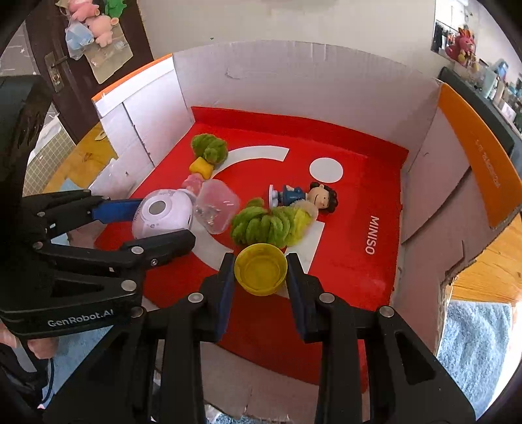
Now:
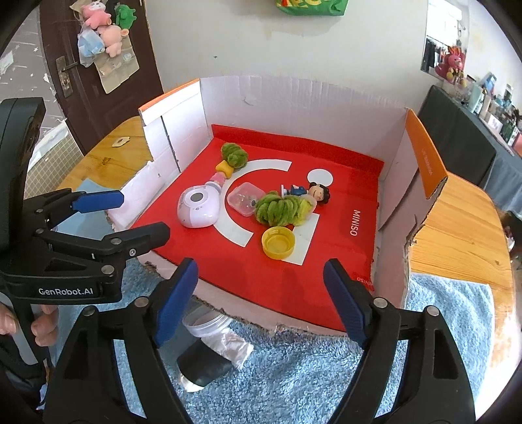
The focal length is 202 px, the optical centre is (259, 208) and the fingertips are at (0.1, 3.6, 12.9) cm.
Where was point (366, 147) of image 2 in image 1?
[386, 130]
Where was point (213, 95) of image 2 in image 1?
[191, 71]
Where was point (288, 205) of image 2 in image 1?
[276, 227]
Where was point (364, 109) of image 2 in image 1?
[383, 79]
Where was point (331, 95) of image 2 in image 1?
[340, 61]
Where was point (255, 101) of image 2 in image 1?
[242, 74]
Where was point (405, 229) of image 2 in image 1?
[443, 257]
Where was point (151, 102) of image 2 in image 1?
[108, 89]
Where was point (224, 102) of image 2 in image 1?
[205, 78]
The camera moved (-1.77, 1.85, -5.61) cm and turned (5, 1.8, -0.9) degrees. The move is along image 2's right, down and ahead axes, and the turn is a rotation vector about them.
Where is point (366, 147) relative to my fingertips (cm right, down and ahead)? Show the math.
Match in image 1: (386, 130)
Lens distortion: too large to triangulate
Depth ≈ 21.4 cm
Right of the camera ≈ 13.2 cm
Down from the camera ≈ -7.5 cm
Offset = (right, down, depth) - fingertips = (13.2, -7.5, 21.4) - (0.1, 3.6, 12.9) = (13.1, -11.1, 8.5) cm
If I closed now, would that point be between the fingertips? no
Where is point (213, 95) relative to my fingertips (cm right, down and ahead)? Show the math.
Match in image 1: (191, 71)
Lens distortion: too large to triangulate
Depth ≈ 24.8 cm
Right of the camera ≈ -6.4 cm
Down from the camera ≈ -15.9 cm
Offset = (right, down, depth) - fingertips = (-6.4, -15.9, 24.8) - (0.1, 3.6, 12.9) = (-6.5, -19.5, 11.9) cm
If I closed now, would that point be between the fingertips? no
